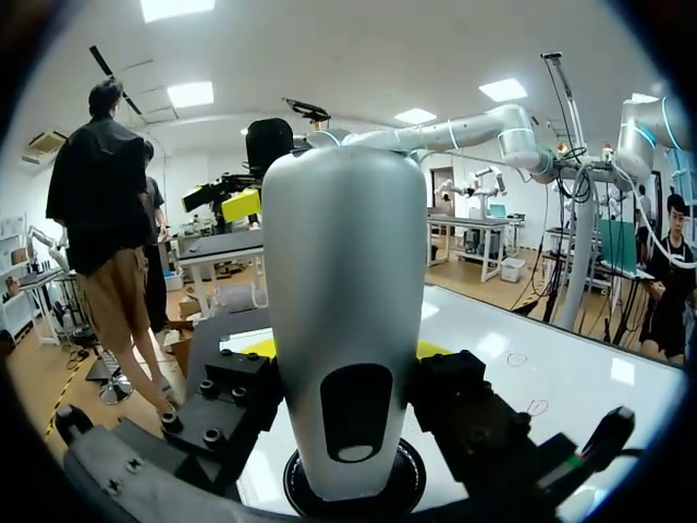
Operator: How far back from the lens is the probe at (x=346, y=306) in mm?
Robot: 70
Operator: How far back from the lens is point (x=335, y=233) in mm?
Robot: 68
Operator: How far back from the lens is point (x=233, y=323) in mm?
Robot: 467
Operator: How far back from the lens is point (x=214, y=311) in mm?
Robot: 1810
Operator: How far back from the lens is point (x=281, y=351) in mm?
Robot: 79
